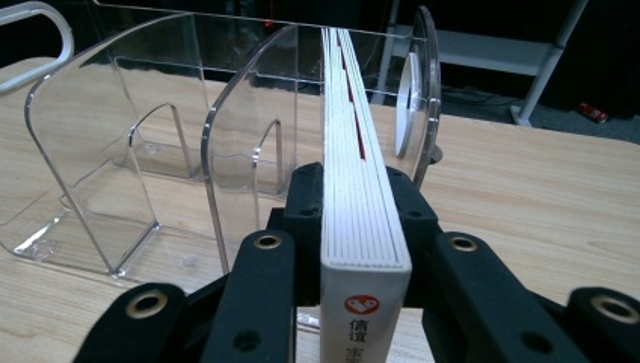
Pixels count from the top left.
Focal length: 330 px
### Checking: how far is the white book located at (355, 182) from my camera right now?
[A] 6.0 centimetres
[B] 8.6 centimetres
B

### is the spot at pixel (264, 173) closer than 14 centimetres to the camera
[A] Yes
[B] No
B

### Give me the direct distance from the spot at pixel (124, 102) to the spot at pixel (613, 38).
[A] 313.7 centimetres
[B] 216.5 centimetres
B

